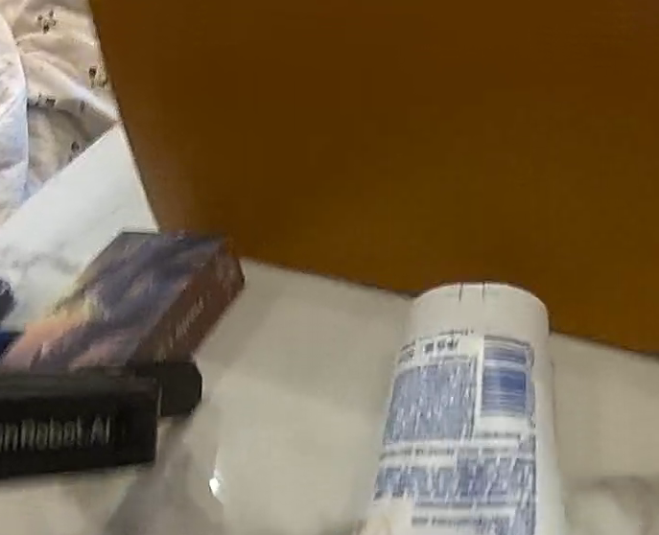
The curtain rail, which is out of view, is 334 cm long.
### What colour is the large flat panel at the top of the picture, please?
The panel is brown.

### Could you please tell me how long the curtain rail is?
It is 334 cm long.

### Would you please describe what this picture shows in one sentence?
A white container with blue printing and a box with colourful artwork are on a pale, shiny surface, with a large brown panel behind them and a black object with lettering at the left.

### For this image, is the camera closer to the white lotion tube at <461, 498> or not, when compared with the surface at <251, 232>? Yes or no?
Yes

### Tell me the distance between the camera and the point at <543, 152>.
The camera is 0.190 m from the point at <543, 152>.

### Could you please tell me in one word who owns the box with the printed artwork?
Unknown

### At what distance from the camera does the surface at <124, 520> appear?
Somewhere near 0.200 m.

